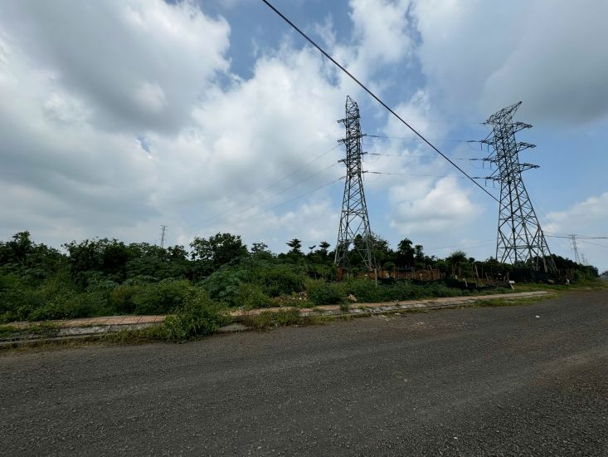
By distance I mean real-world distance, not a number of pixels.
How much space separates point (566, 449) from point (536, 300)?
48.2 ft

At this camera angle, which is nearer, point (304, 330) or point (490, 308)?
point (304, 330)

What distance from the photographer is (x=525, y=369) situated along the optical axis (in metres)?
3.84

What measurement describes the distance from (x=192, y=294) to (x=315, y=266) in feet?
33.0

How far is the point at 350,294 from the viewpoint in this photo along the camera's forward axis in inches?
377

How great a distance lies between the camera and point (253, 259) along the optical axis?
1109cm

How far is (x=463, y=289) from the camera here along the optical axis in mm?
14117

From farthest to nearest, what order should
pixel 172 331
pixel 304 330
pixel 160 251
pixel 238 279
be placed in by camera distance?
pixel 160 251, pixel 238 279, pixel 304 330, pixel 172 331

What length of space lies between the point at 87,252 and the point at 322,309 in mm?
8305

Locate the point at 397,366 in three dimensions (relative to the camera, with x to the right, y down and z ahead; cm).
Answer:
(135, 197, 384)

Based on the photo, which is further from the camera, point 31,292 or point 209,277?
point 209,277

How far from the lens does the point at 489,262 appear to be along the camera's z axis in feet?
91.1

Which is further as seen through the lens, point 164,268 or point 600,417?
point 164,268

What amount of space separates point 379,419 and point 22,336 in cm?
589

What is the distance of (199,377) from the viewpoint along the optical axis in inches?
131

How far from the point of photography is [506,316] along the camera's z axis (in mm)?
8242

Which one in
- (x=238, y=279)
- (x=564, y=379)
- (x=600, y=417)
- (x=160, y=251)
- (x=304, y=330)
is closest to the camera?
(x=600, y=417)

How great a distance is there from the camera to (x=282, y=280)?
959cm

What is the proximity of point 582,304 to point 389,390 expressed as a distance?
1451 cm

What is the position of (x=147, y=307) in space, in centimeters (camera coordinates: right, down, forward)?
(-374, 187, 638)

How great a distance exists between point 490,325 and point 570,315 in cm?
445

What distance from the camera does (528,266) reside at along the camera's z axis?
2917cm

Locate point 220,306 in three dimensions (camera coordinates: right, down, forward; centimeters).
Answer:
(-193, 179, 617)
